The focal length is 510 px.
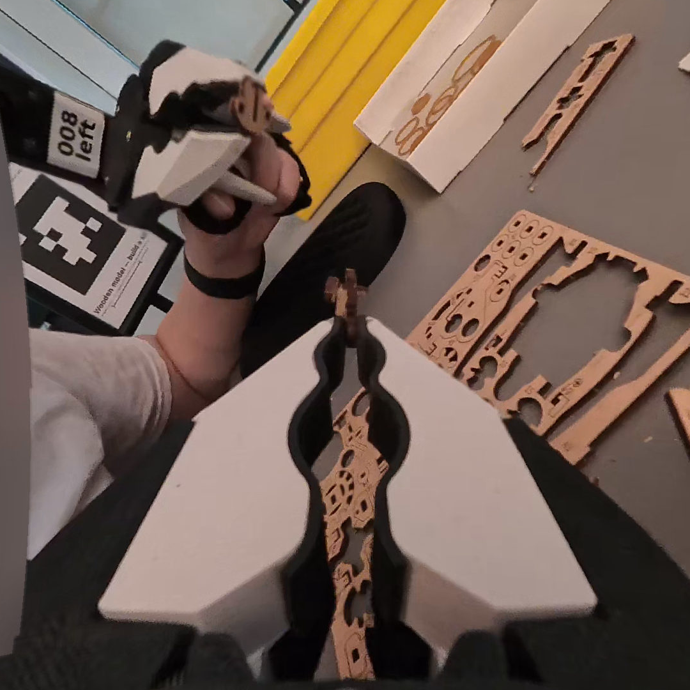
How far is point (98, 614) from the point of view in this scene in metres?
0.063

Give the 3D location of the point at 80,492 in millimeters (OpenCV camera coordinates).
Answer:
(-169, 97, 330)

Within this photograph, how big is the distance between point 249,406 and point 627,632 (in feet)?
0.227

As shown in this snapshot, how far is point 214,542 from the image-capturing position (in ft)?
0.235

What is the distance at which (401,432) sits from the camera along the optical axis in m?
0.093

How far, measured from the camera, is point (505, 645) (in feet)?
0.196

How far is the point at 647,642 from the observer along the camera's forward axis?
0.058 meters

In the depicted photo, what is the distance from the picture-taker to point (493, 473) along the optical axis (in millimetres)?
83

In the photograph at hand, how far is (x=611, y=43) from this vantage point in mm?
273

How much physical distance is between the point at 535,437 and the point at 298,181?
271 mm

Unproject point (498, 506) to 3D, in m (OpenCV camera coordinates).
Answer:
(0.023, 0.025, 0.076)

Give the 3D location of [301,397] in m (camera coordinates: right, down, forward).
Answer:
(-0.008, 0.011, 0.101)

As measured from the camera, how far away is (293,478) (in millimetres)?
82

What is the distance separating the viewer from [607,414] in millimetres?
156
